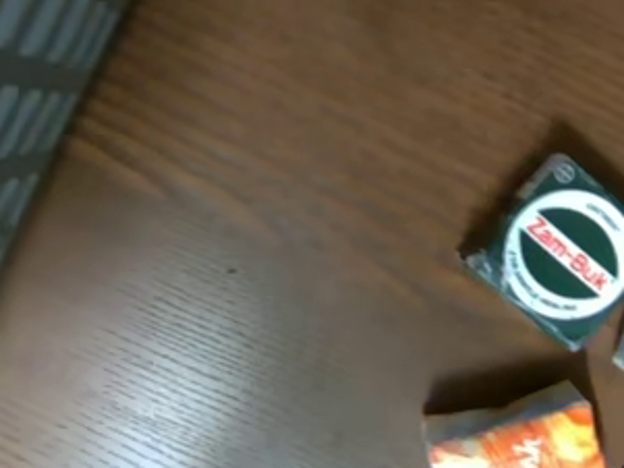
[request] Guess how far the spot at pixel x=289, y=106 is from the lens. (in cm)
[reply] Roughly 31.5 cm.
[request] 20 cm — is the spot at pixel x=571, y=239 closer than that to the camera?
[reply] No
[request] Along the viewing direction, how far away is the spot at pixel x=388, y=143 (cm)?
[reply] That's 31.6 cm.
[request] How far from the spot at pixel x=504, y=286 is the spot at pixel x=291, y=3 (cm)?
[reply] 16.0 cm
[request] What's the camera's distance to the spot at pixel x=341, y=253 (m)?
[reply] Approximately 0.322 m.
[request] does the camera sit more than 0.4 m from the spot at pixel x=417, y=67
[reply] No
